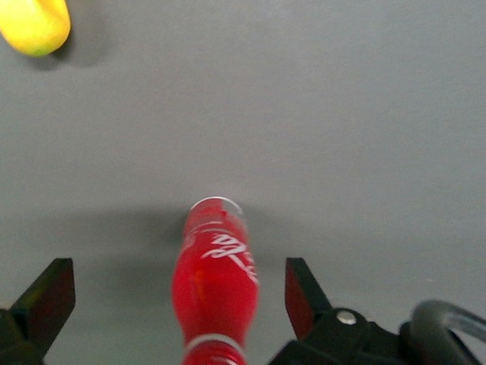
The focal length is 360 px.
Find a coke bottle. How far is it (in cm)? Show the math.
Location: (214, 276)
Opposite edges: (172, 281), (258, 281)
Apparent size = 258 - 172 = 86 px
Actual size ≈ 4.5 cm
Depth = focal length * actual size / apparent size = 360 * 4.5 / 86 = 18.8 cm
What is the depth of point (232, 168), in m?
0.305
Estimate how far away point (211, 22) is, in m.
0.288
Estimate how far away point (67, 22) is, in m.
0.268
